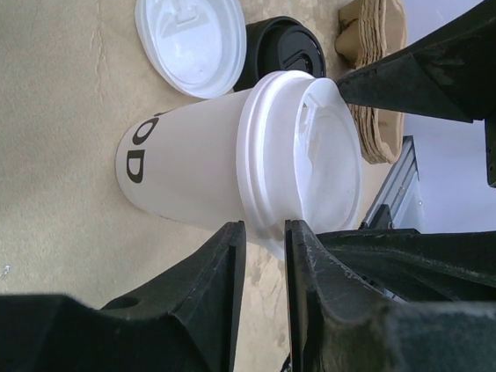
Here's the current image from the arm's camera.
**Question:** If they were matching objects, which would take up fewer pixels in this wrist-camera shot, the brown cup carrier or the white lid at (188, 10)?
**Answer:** The brown cup carrier

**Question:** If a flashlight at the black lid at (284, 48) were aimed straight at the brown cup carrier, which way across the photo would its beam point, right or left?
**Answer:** Right

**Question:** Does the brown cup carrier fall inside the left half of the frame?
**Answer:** No

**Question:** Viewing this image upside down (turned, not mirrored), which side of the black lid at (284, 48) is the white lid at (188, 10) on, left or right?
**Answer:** Right

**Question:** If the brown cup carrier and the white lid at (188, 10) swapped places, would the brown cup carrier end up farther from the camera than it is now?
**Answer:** No

